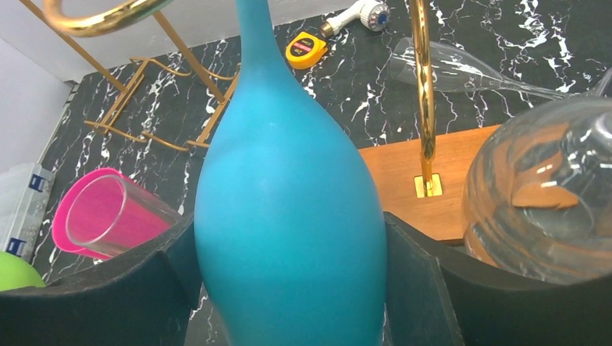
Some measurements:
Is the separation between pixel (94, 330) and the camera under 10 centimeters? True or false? true
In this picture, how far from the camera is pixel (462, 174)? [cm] 35.2 centimeters, roughly.
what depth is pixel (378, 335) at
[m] About 0.118 meters from the camera.
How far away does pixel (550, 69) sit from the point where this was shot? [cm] 39.7 centimeters.
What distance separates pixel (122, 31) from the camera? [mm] Pixel (122, 31) sits about 651 millimeters away.
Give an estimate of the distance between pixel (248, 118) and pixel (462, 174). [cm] Roughly 31.1 centimeters in a straight line.
